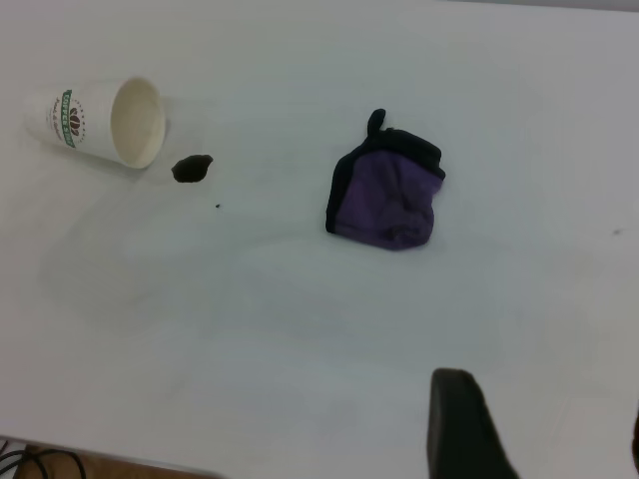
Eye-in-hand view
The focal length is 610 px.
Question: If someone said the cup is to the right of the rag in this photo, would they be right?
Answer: no

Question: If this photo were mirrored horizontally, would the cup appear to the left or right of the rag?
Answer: right

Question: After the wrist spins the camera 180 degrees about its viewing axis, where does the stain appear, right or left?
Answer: right

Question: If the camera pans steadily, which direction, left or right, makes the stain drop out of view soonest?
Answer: right

